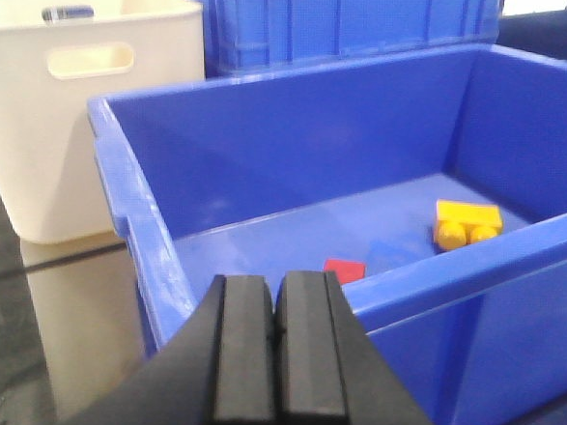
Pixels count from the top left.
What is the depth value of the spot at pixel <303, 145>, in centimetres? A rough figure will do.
54 centimetres from the camera.
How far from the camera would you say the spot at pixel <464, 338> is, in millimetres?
About 252 millimetres.
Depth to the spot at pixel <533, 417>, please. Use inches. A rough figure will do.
Approximately 13 inches.
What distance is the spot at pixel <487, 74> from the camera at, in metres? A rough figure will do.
Approximately 0.58 metres.
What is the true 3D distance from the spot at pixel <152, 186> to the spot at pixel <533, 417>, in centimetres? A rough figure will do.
Approximately 37 centimetres.
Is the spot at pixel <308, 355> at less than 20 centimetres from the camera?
yes
